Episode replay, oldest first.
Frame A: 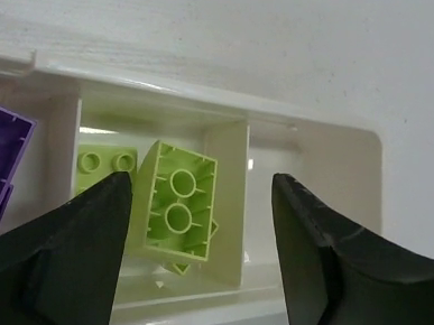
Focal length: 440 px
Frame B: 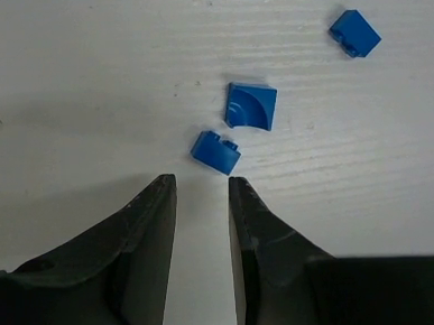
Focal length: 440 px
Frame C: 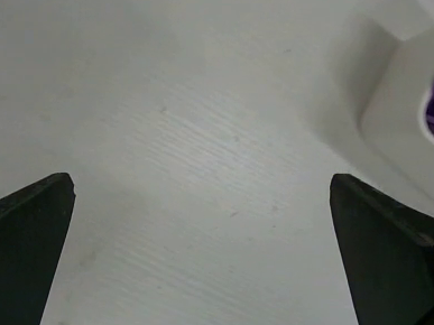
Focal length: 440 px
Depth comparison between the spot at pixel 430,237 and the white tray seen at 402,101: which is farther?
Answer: The white tray seen at 402,101.
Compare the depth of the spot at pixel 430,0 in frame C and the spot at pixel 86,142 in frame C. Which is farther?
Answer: The spot at pixel 430,0 in frame C.
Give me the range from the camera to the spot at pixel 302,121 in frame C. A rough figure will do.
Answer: 28 centimeters.
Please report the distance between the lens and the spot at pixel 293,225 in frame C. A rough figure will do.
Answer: 28 centimeters.
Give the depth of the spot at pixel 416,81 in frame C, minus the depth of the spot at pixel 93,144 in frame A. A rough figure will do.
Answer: 5 centimeters.
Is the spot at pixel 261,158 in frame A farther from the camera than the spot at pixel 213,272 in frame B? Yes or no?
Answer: Yes.
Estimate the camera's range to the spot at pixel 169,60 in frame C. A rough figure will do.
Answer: 25 centimeters.
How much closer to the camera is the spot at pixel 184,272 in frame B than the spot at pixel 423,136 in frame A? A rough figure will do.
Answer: 21 centimeters.
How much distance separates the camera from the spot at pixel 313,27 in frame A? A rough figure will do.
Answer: 31 centimeters.
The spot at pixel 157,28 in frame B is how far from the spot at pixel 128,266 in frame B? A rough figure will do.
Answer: 10 centimeters.
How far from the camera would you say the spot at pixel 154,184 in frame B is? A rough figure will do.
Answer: 13 centimeters.
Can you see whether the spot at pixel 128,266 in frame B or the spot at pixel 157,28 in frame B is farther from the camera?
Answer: The spot at pixel 157,28 in frame B.
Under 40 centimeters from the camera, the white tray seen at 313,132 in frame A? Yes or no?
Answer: Yes.
